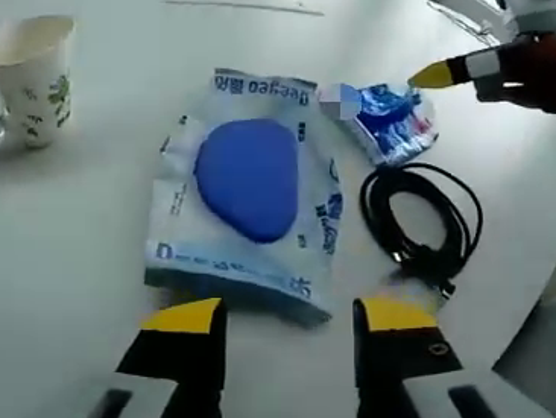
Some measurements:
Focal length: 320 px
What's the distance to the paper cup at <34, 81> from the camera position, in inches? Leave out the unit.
5.6
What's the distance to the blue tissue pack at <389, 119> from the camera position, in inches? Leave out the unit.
12.1
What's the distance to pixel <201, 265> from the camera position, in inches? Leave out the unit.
6.1
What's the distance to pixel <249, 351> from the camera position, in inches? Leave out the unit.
6.4
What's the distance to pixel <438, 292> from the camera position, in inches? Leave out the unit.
8.5
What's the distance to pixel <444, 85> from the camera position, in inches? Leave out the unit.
10.1
